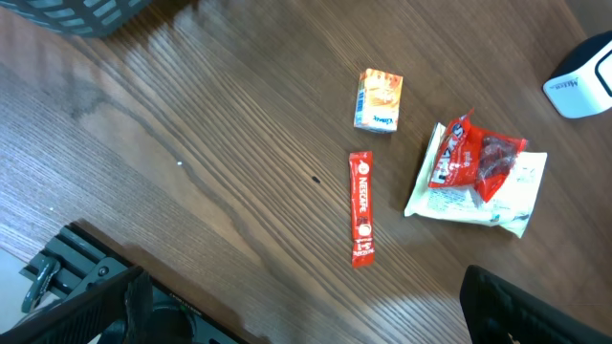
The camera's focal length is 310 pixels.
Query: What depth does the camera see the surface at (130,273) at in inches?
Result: 3.4 in
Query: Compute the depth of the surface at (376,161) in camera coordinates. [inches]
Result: 17.0 in
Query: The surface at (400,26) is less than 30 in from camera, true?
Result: Yep
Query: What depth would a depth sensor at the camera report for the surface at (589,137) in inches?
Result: 21.8 in
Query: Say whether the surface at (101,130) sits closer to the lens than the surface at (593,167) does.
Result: Yep
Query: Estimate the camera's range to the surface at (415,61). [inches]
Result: 17.4 in
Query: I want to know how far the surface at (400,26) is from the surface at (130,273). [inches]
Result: 18.0 in
